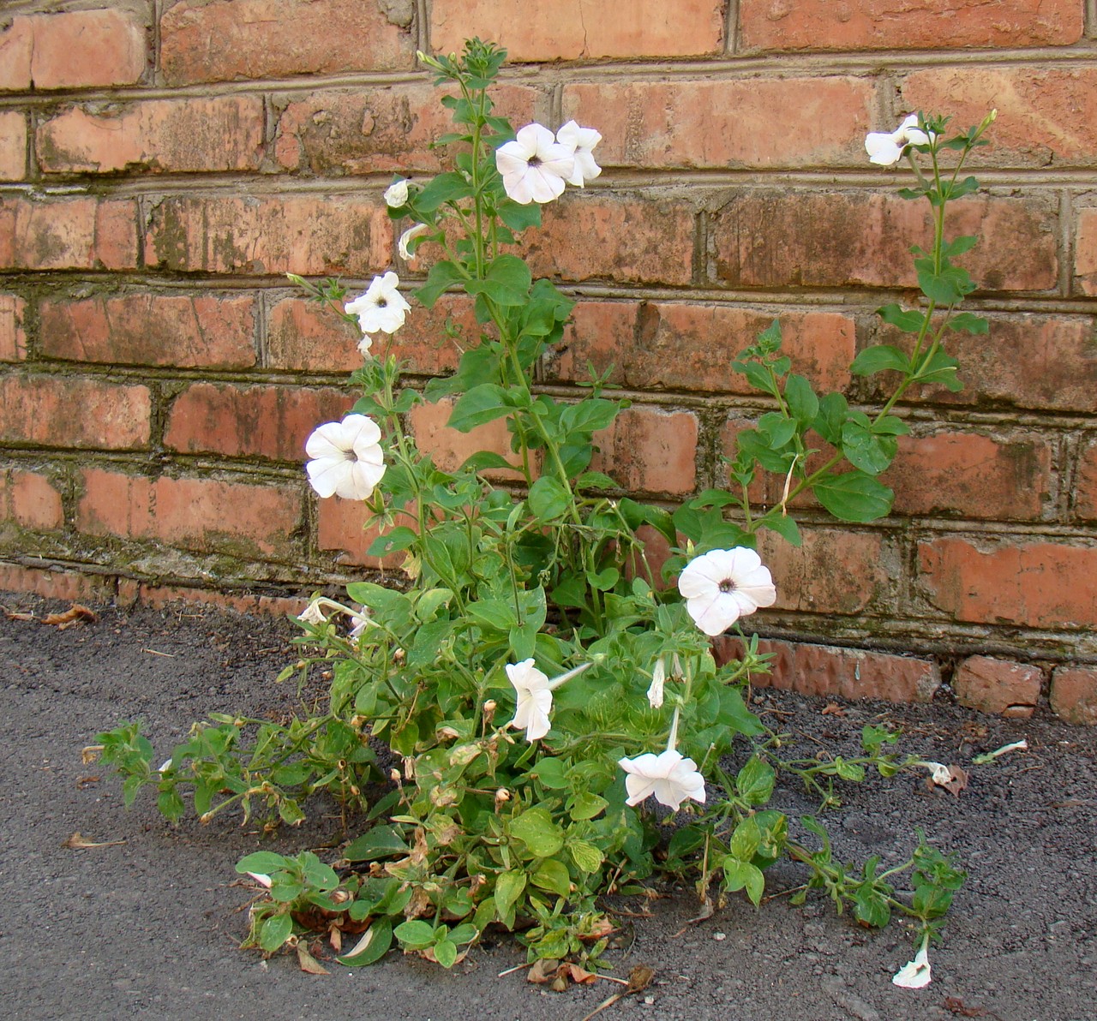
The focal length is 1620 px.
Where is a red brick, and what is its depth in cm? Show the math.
Location: (874, 238)
Endpoints: (716, 235), (1056, 241)
Size in pixels = sqrt((1056 - 716)**2 + (241 - 235)**2) = 340 px
Physical size ~ 25.8 cm
Depth = focal length * physical size / size in pixels = 1620 * 25.8 / 340 = 122.9 cm
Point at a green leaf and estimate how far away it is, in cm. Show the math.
Location: (854, 497)
Endpoints: (812, 488), (891, 504)
Size in pixels = sqrt((891 - 812)**2 + (504 - 488)**2) = 81 px
Physical size ~ 5.9 cm
Depth = focal length * physical size / size in pixels = 1620 * 5.9 / 81 = 118.0 cm
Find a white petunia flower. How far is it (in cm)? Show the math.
Location: (725, 588)
Endpoints: (686, 603), (768, 570)
Size in pixels = sqrt((768 - 686)**2 + (603 - 570)**2) = 88 px
Physical size ~ 5.4 cm
Depth = focal length * physical size / size in pixels = 1620 * 5.4 / 88 = 99.4 cm
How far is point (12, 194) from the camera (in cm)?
146.5
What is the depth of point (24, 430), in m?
1.500
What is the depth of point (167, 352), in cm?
143.4
